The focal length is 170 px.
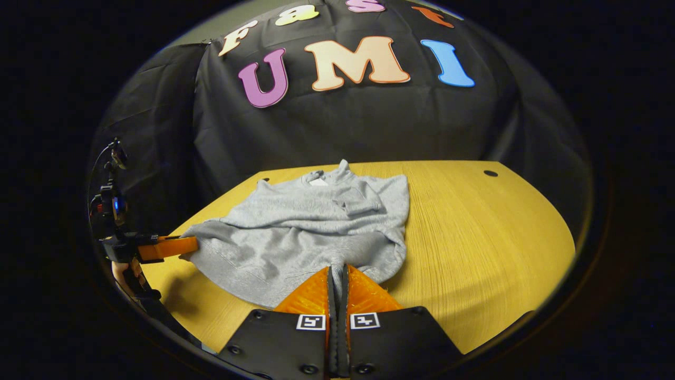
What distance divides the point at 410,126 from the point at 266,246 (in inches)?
23.99

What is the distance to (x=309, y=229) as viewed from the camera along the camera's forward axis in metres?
0.293

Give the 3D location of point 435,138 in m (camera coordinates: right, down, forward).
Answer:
(0.365, -0.240, 0.526)

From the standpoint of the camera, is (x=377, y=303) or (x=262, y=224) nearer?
(x=377, y=303)

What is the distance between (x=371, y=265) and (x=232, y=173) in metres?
0.932

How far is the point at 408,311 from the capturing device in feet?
0.202

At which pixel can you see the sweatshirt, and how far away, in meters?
(311, 227), 0.290 meters

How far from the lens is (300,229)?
11.90 inches

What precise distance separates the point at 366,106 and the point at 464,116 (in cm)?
39.1

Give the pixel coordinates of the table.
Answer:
(484, 232)

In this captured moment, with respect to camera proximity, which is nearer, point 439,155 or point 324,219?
point 324,219

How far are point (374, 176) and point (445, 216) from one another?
0.272 m

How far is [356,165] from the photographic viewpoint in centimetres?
63.9

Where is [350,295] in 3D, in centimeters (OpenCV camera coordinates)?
(0.8, 7.7, 9.4)

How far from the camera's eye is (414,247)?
0.233 metres

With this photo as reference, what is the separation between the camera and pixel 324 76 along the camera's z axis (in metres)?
0.488

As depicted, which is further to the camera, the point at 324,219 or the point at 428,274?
the point at 324,219

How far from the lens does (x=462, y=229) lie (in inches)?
9.29

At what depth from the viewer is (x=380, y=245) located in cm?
21.5
